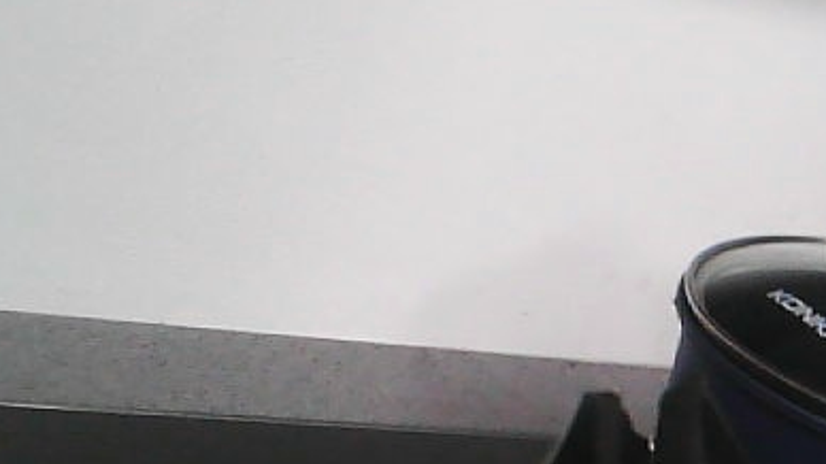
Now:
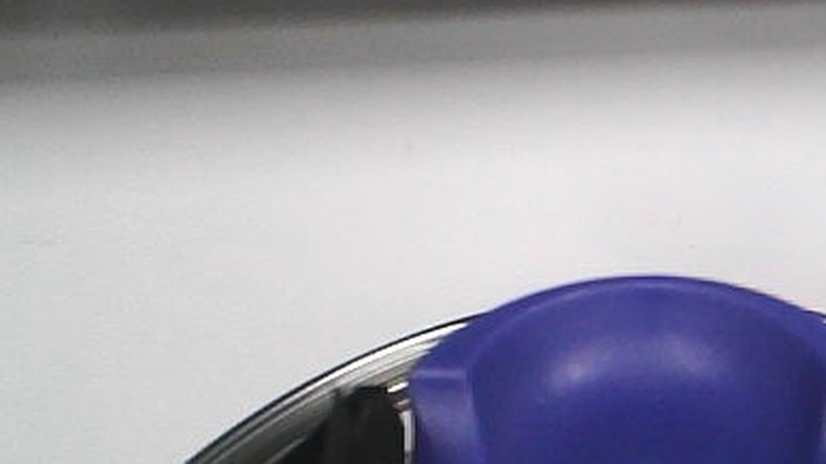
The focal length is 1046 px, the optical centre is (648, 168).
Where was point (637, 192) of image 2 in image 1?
[625, 24]
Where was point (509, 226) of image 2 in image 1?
[531, 26]
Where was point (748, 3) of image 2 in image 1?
out of view
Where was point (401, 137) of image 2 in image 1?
out of view
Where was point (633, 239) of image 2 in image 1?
[614, 58]
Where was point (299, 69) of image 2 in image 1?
out of view
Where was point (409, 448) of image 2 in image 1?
on the gripper
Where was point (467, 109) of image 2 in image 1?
out of view
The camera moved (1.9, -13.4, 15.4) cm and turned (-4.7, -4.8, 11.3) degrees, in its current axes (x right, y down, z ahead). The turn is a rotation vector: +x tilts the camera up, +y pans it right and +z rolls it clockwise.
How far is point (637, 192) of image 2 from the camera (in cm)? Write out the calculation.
In image 1: (625, 24)
Lens distortion: small
Corrected for the turn = (625, 24) rotated by (4.7, 4.8, -11.3) degrees = (676, -65)
Parallax in y = -65 − 192 = -257 px
Pixels from centre = -65 − 168 = -233 px
Depth = (focal length × move down − pixels from centre × move ahead) ÷ parallax = (1046 × (-13.4) − (-233) × 15.4) ÷ (-257) = (-14016.4 − (-3588.2)) ÷ (-257) = -10428.2 ÷ (-257) = 40.6 cm
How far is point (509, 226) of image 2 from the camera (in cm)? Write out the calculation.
In image 1: (531, 26)
Lens distortion: small
Corrected for the turn = (531, 26) rotated by (4.7, 4.8, -11.3) degrees = (583, -43)
Parallax in y = -43 − 226 = -269 px
Pixels from centre = -43 − 168 = -211 px
Depth = (focal length × move down − pixels from centre × move ahead) ÷ parallax = (1046 × (-13.4) − (-211) × 15.4) ÷ (-269) = (-14016.4 − (-3249.4)) ÷ (-269) = -10767 ÷ (-269) = 40.0 cm
